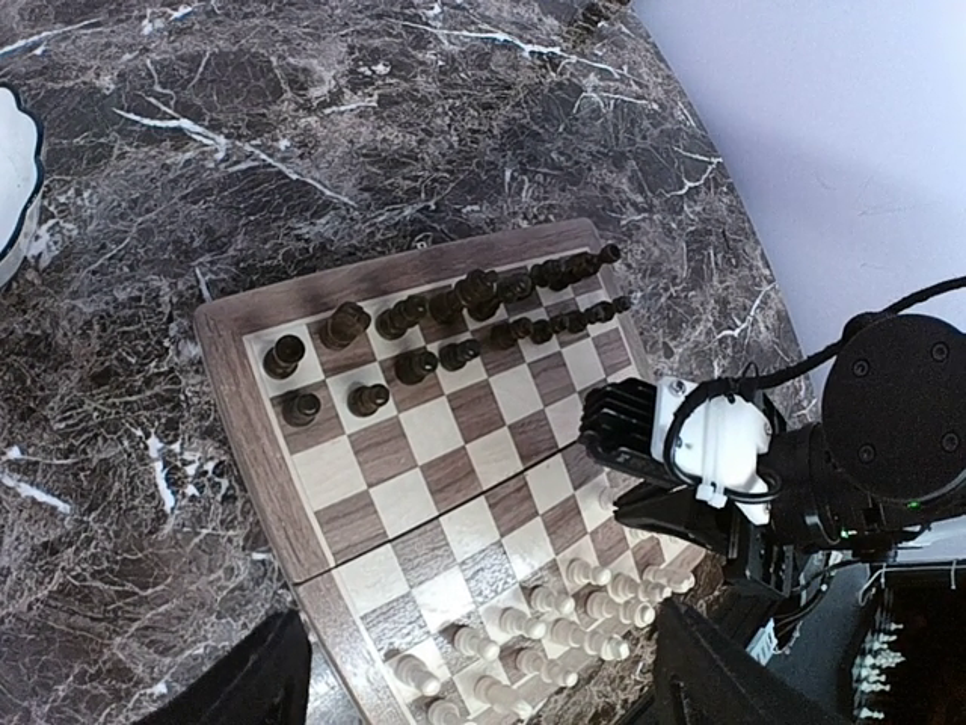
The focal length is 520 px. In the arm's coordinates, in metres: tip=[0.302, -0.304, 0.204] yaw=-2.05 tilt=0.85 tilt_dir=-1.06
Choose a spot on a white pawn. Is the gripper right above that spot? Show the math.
White pawn: at (471, 642)
Going straight down, the gripper lands at: (300, 555)
Offset right in the picture ≈ 0.092 m
Offset up in the picture ≈ -0.053 m
Picture right, in the arm's axes = (cos(yaw), sin(yaw)) = (cos(-2.05), sin(-2.05)) = (-0.461, -0.887)
Picture up, in the arm's axes = (-sin(yaw), cos(yaw)) = (0.887, -0.461)
Move = offset right × picture right + offset up × picture up = 0.092 × (-0.461, -0.887) + (-0.053) × (0.887, -0.461) = (-0.089, -0.057) m
Goal = tip + move = (0.302, -0.304) + (-0.089, -0.057) = (0.213, -0.361) m
Length of the move = √((-0.089)² + (-0.057)²) = 0.106 m
Lined up (within 0.02 m)? 0.106 ≥ 0.02, so no
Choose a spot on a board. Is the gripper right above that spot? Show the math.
Board: at (417, 517)
Going straight down, the gripper lands at: (300, 555)
Offset right in the picture ≈ 0.062 m
Offset up in the picture ≈ 0.020 m
Picture right, in the arm's axes = (cos(yaw), sin(yaw)) = (cos(-2.05), sin(-2.05)) = (-0.461, -0.887)
Picture up, in the arm's axes = (-sin(yaw), cos(yaw)) = (0.887, -0.461)
Move = offset right × picture right + offset up × picture up = 0.062 × (-0.461, -0.887) + 0.020 × (0.887, -0.461) = (-0.011, -0.064) m
Goal = tip + move = (0.302, -0.304) + (-0.011, -0.064) = (0.291, -0.368) m
Length of the move = √((-0.011)² + (-0.064)²) = 0.065 m
Lined up (within 0.02 m)? 0.065 ≥ 0.02, so no
